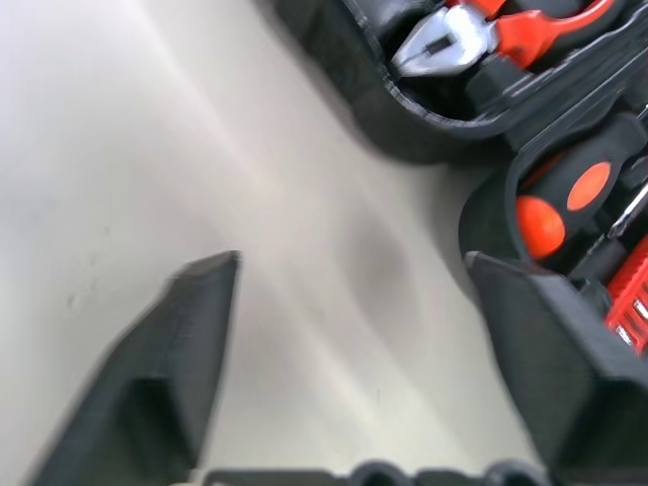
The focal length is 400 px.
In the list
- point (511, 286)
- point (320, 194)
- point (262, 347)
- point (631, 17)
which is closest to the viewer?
point (511, 286)

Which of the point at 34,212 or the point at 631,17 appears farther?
the point at 631,17

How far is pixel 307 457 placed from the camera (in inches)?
4.03

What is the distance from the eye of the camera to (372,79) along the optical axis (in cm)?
12.2

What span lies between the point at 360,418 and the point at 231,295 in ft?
0.17

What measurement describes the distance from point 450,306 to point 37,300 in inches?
4.59

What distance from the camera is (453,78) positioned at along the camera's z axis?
0.13 m

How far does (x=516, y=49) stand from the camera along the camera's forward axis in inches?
5.53

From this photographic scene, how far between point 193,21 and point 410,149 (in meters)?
0.08

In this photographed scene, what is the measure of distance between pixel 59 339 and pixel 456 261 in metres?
0.12

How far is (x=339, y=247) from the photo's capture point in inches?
4.93

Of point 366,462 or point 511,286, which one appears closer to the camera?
point 511,286

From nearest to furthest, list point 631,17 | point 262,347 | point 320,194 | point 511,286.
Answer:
point 511,286 < point 262,347 < point 320,194 < point 631,17

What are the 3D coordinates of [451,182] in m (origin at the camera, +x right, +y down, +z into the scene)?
(0.046, -0.023, 0.147)

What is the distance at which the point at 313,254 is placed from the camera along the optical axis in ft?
0.40

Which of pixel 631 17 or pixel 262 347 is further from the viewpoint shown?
pixel 631 17

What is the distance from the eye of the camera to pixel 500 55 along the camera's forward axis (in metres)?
0.13

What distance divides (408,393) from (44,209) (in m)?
0.11

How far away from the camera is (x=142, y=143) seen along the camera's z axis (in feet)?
0.38

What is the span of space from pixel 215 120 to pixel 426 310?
89 mm

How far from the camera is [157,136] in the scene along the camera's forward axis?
0.12 m

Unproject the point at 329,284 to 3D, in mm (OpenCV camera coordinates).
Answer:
(2, 12, 121)

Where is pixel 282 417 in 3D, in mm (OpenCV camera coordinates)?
(-11, 45, 103)
